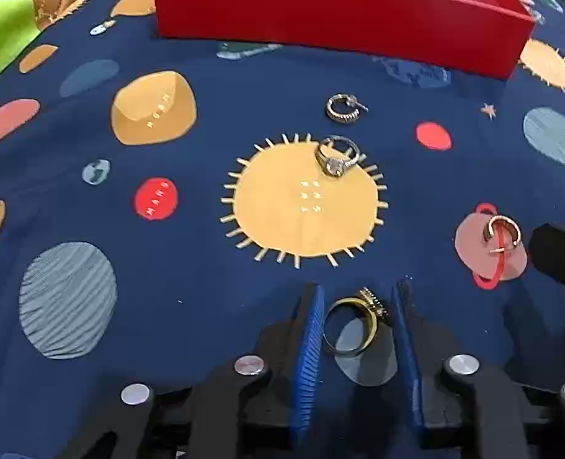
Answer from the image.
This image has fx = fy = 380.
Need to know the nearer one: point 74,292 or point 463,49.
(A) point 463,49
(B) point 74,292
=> B
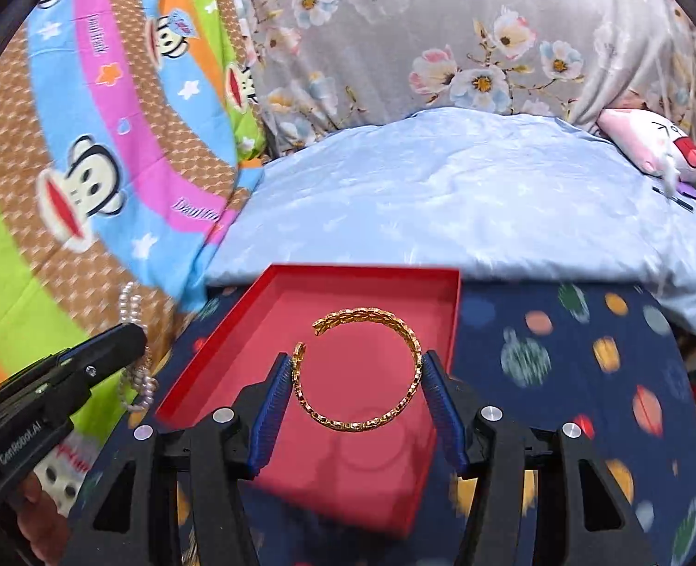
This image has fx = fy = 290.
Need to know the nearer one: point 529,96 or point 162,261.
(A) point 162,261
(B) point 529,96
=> A
